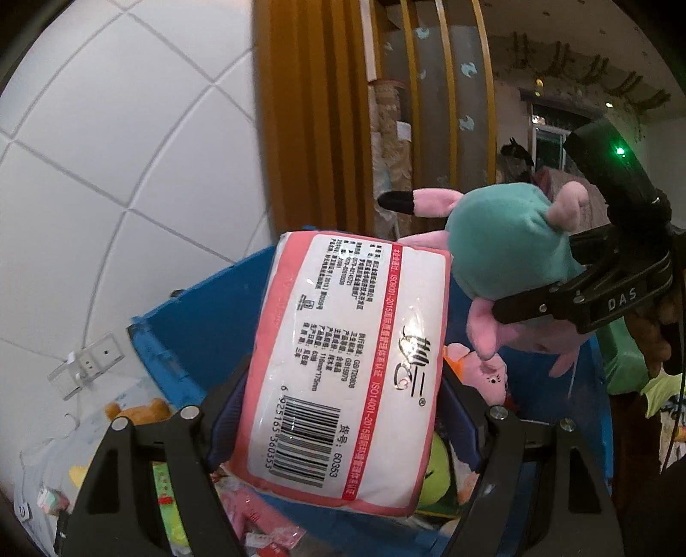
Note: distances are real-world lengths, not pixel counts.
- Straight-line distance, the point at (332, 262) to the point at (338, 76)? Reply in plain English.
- Just about 952 mm.
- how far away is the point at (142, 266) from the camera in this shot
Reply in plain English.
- About 528 mm from the camera.
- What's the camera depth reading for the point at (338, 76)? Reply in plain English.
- Estimated at 713 mm.
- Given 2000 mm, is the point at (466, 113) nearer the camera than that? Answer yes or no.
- Yes.
